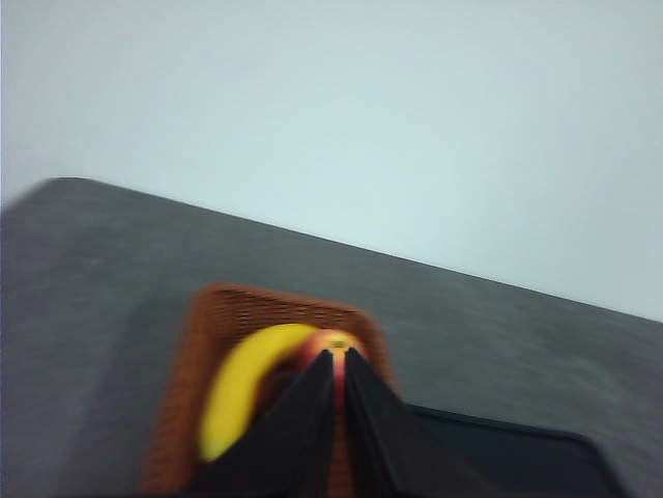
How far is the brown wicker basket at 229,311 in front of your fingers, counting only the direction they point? 328 mm
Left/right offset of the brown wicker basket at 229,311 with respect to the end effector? left 115 mm
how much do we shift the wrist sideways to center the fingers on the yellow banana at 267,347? left 68 mm
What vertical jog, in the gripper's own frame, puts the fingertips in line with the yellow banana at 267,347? down 170 mm
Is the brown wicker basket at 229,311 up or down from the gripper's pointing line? down
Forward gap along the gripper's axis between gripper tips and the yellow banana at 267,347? 277 mm
